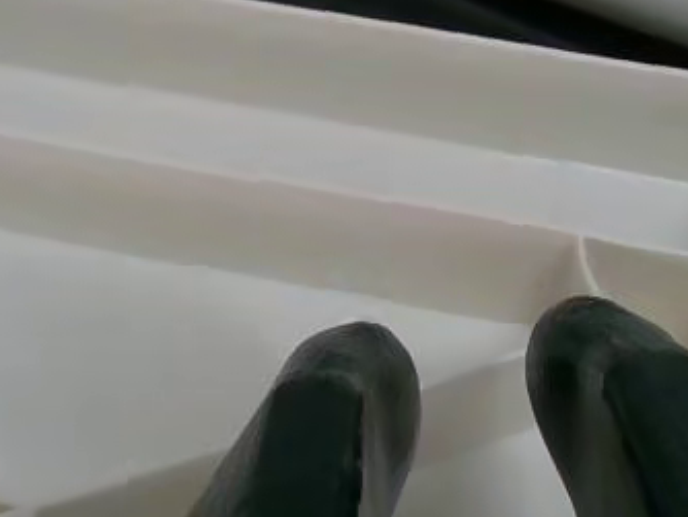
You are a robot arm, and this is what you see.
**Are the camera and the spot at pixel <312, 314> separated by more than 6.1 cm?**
Yes

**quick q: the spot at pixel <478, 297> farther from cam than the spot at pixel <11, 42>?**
No

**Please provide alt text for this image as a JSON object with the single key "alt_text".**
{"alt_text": "Two dark gripper fingers in front of a pale surface with raised ridges"}

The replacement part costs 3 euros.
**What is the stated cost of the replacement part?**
3 euros

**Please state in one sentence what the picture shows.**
The picture shows a close view of a whitish, ridged object with the two dark, rounded fingertips of a gripper in the foreground.

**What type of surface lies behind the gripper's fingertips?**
A whitish, ridged surface

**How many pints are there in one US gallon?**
8 pints

